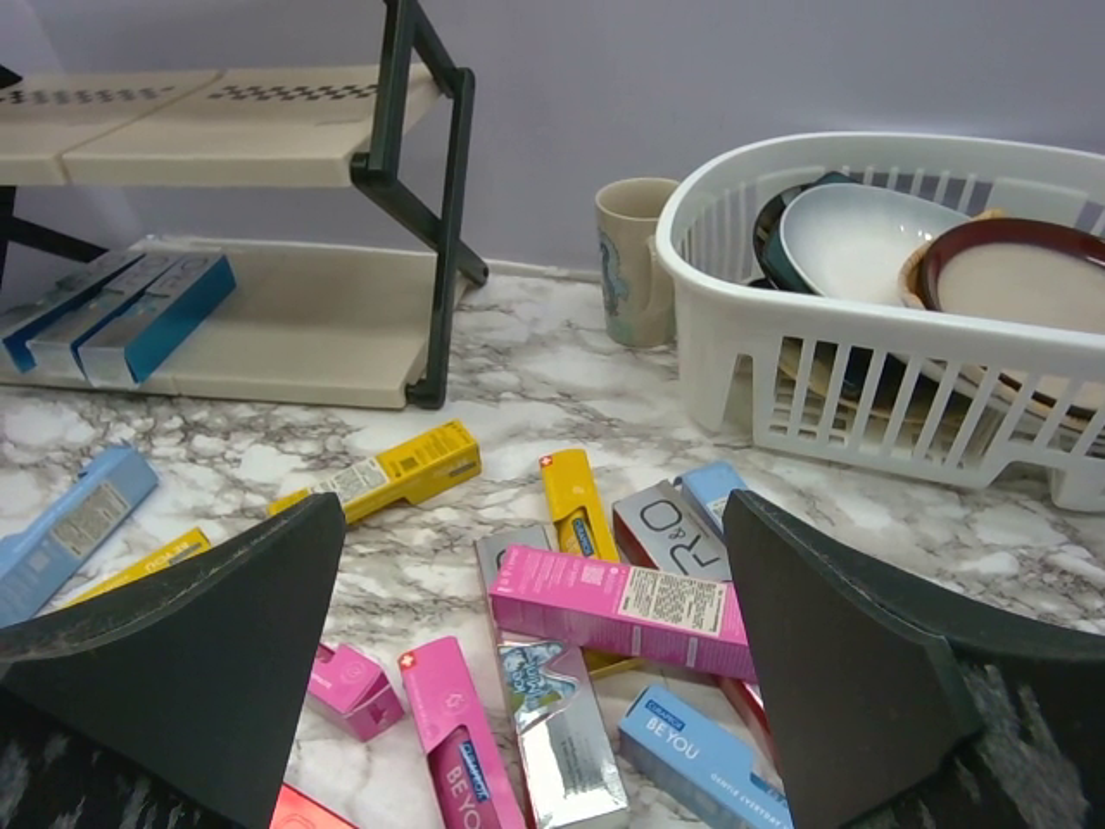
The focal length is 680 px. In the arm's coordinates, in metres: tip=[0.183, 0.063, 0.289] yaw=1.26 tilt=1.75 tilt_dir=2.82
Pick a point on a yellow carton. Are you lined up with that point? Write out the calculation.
Yellow carton: at (435, 461)
Spot straight below the gripper: below the image
Error right in the image ≈ -0.100 m
Error up in the image ≈ 0.276 m
Image right, in the arm's axes = (cos(yaw), sin(yaw)) = (cos(1.26), sin(1.26)) = (0.306, 0.952)
Image up, in the arm's axes = (-sin(yaw), cos(yaw)) = (-0.952, 0.306)
Move = error right · image right + error up · image up = -0.100 · (0.306, 0.952) + 0.276 · (-0.952, 0.306) = (-0.293, -0.011) m
Goal = tip + move = (0.183, 0.063) + (-0.293, -0.011) = (-0.110, 0.052) m
Length of the move = √((-0.293)² + (-0.011)²) = 0.293 m
Lined up (within 0.02 m)? 0.293 ≥ 0.02, so no
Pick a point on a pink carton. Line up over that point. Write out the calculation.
Pink carton: at (589, 603)
Spot straight below the gripper: below the image
Error right in the image ≈ 0.011 m
Error up in the image ≈ 0.118 m
Image right, in the arm's axes = (cos(yaw), sin(yaw)) = (cos(1.26), sin(1.26)) = (0.306, 0.952)
Image up, in the arm's axes = (-sin(yaw), cos(yaw)) = (-0.952, 0.306)
Move = error right · image right + error up · image up = 0.011 · (0.306, 0.952) + 0.118 · (-0.952, 0.306) = (-0.109, 0.047) m
Goal = tip + move = (0.183, 0.063) + (-0.109, 0.047) = (0.074, 0.110) m
Length of the move = √((-0.109)² + 0.047²) = 0.119 m
Lined up to begin with (within 0.02 m)? 0.119 ≥ 0.02, so no
